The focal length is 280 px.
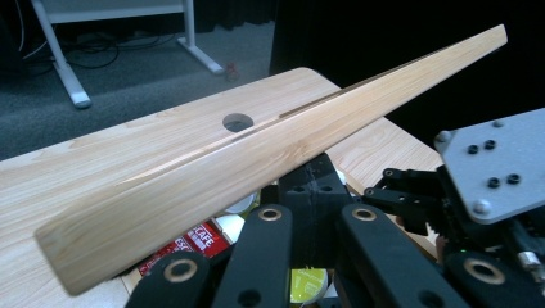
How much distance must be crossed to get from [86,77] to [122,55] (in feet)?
0.95

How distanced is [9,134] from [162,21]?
123.2 centimetres

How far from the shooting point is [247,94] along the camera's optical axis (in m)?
0.51

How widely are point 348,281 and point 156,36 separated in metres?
2.24

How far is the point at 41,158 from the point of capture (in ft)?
1.13

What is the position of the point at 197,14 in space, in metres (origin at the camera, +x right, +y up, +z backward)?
(-0.558, 1.034, -2.054)

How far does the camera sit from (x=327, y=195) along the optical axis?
0.256 feet

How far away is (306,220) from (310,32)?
47.10 inches

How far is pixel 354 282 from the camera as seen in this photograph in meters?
0.07

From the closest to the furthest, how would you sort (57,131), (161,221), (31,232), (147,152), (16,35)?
1. (161,221)
2. (31,232)
3. (147,152)
4. (57,131)
5. (16,35)

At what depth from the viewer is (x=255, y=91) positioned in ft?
1.70

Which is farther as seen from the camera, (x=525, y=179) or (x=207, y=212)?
(x=525, y=179)

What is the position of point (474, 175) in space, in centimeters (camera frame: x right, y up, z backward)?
(9.6, -1.0, -13.2)

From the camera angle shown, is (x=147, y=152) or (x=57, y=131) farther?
(x=57, y=131)

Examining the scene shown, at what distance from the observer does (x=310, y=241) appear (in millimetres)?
80

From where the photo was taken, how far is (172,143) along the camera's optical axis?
0.40 m

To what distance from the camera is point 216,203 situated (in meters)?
0.07

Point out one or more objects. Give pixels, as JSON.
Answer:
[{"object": "raised lid", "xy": [256, 159]}]
